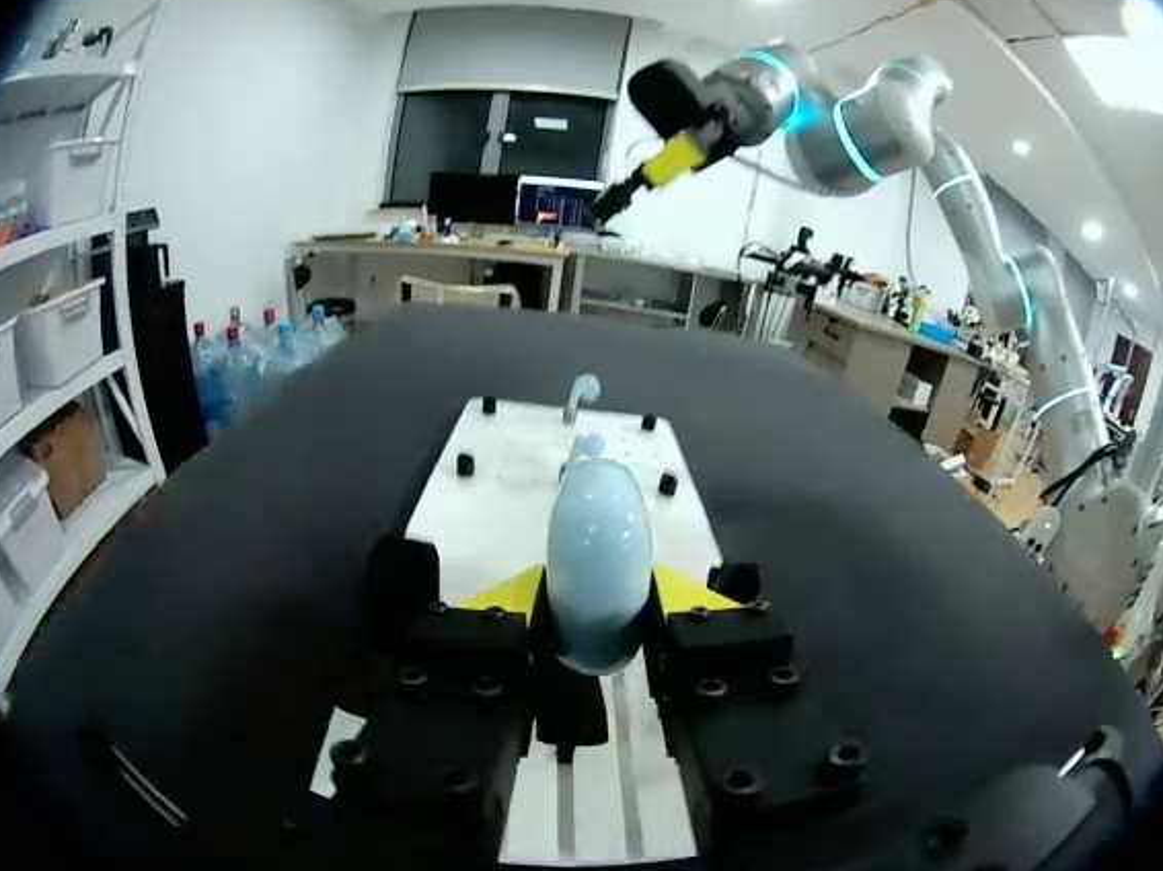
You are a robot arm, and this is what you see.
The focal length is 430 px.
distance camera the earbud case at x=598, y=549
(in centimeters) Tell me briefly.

Measured from the camera, the earbud case at x=598, y=549 is 10.1 centimeters away.

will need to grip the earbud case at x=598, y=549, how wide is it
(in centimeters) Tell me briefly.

Width-wise, the earbud case at x=598, y=549 comes in at 2.6 centimeters.

